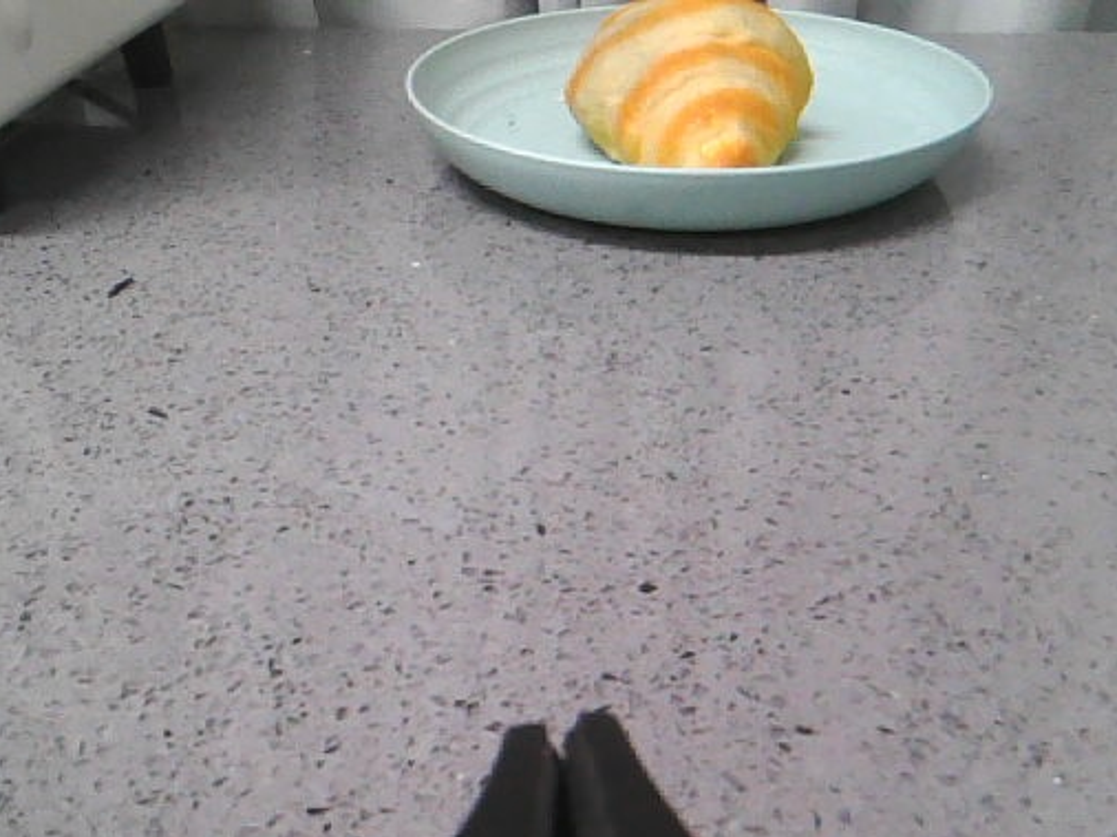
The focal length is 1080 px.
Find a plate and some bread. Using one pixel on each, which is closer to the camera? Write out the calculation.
Plate: at (899, 100), depth ≈ 41.1 cm
Bread: at (683, 82), depth ≈ 34.9 cm
Compare the depths: 34.9 < 41.1
Answer: bread
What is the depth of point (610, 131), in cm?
36.8
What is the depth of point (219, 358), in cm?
27.9
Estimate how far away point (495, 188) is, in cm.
34.8
